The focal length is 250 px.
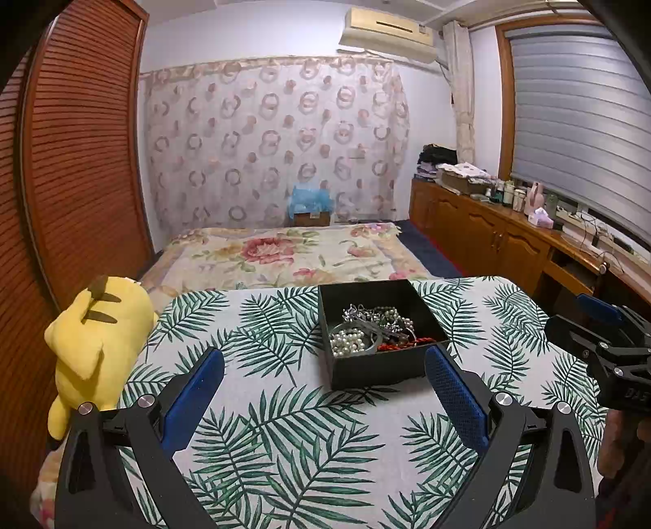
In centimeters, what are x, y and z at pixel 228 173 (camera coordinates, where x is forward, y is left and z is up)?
(185.8, 80.5, 86.8)

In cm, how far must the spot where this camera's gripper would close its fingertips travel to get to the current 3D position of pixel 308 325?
21.6

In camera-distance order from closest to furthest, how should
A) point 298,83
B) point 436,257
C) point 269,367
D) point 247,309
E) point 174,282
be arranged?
1. point 269,367
2. point 247,309
3. point 174,282
4. point 436,257
5. point 298,83

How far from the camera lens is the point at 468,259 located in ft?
5.184

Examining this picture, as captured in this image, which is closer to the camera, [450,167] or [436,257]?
[436,257]

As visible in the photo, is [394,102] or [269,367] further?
[394,102]

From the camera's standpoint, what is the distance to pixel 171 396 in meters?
0.068

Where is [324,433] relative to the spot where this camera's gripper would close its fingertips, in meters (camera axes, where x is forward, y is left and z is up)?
(0.075, 0.000, -0.115)

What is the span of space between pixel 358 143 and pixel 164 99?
177.0 cm

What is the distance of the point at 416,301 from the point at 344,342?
11.2 cm

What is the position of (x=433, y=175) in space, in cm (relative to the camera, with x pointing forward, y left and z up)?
(194.9, -95.9, 90.1)

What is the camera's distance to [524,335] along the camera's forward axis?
304 mm

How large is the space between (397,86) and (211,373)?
247.8cm

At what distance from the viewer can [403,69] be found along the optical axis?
5.349 feet

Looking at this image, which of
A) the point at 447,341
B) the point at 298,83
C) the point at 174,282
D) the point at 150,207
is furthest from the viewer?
the point at 150,207

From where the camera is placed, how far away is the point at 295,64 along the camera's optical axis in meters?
1.502

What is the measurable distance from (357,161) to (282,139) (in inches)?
26.28

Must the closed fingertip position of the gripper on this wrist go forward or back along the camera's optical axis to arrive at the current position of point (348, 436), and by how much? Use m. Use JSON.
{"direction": "forward", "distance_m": 0.074}

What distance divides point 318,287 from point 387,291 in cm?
9.9

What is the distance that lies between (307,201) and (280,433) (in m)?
2.019

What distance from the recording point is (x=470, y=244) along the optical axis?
1.541 m

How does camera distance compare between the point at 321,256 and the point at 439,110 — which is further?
the point at 439,110

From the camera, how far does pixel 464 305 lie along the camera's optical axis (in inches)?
14.94

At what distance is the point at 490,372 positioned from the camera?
0.255 meters

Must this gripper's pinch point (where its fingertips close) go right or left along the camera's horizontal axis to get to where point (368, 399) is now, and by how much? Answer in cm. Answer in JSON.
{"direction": "right", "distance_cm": 4.6}

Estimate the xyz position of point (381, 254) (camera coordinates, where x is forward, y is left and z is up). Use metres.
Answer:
(1.210, -0.277, 0.110)

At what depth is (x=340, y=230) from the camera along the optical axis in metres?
1.451
